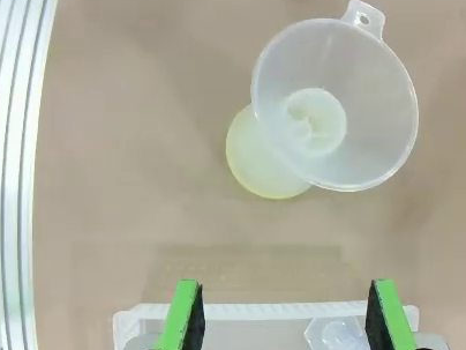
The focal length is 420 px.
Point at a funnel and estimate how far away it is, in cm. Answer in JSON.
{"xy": [329, 121], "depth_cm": 27.6}
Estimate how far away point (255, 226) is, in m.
0.435
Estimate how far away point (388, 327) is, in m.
0.114
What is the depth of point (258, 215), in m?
0.436
